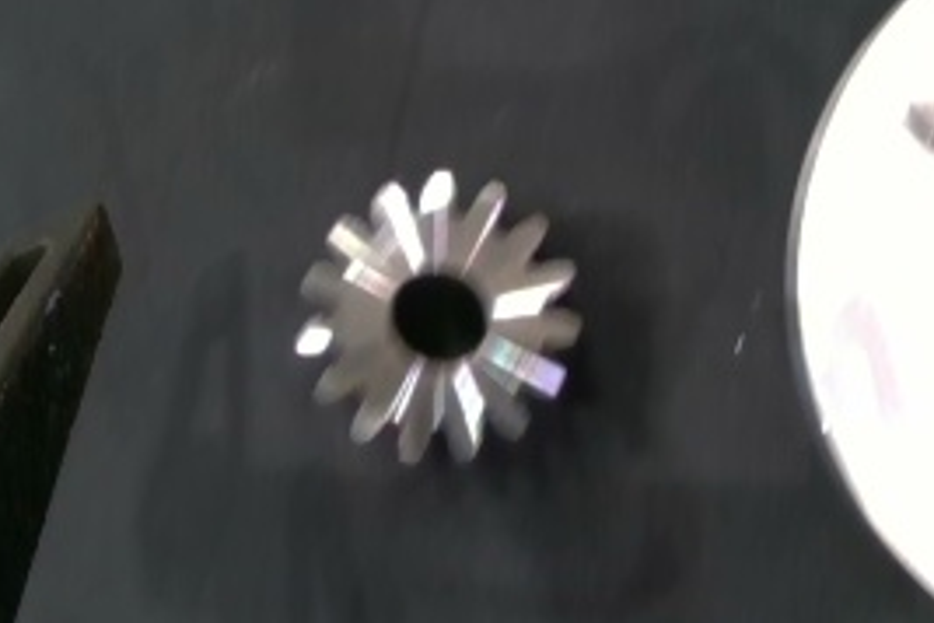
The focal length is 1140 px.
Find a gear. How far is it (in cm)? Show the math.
Position in the image: (435, 292)
Opposite edges: (335, 224), (521, 394)
Size in pixels = √((521 − 335)² + (394 − 224)²) = 252 px
Physical size ≈ 3.8 cm
Distance = focal length × physical size ÷ size in pixels = 1140 × 3.8 ÷ 252 = 17.2 cm
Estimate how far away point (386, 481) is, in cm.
19.8
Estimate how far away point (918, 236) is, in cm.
18.9
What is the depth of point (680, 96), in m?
0.20
